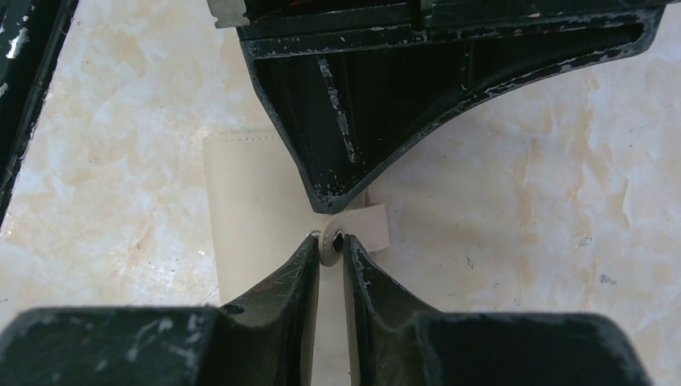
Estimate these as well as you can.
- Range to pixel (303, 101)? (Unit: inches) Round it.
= 5
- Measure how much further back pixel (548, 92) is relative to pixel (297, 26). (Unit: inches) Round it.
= 4
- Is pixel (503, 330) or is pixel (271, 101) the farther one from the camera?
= pixel (271, 101)
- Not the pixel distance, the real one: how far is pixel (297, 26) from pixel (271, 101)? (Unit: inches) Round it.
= 1
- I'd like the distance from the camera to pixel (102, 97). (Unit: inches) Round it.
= 7
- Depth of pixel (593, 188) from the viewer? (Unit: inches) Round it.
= 8
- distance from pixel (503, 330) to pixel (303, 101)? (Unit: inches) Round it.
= 4
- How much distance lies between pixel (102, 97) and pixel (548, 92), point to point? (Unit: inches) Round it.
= 9
